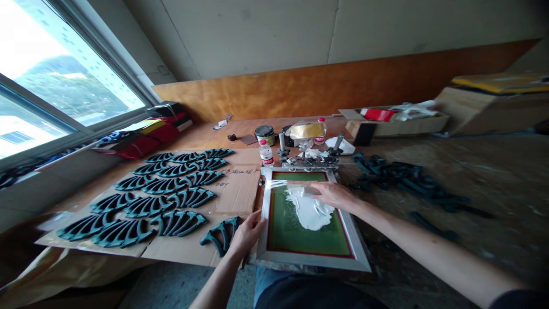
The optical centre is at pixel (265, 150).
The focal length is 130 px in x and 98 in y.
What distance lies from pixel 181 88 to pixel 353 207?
61.54 inches

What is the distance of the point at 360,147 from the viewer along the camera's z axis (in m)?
0.792

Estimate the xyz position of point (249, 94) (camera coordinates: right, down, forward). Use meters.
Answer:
(-0.135, -0.638, 1.133)

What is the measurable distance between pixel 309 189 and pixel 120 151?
1260mm

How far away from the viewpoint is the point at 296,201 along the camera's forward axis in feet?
1.467

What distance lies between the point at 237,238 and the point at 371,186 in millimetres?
567

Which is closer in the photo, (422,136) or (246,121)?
(422,136)

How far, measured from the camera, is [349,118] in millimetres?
766

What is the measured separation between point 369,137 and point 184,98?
1.572m

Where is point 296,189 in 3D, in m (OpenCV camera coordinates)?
(0.112, 0.186, 0.476)

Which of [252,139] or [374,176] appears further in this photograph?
[252,139]

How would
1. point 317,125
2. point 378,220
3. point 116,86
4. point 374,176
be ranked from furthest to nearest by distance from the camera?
point 116,86 → point 374,176 → point 317,125 → point 378,220

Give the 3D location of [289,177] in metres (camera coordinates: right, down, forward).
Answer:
(0.103, 0.154, 0.553)

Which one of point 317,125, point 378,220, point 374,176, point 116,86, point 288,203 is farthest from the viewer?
point 116,86

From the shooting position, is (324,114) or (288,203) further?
(324,114)

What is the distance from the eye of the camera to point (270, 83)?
3.386ft

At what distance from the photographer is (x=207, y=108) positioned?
134.9cm

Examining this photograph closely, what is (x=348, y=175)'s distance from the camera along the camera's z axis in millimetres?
613

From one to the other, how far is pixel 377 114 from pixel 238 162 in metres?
0.890

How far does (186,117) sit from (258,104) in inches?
33.41

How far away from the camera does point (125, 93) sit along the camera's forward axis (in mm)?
1312

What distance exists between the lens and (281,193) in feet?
1.567

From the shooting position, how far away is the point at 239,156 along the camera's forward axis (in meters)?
0.849
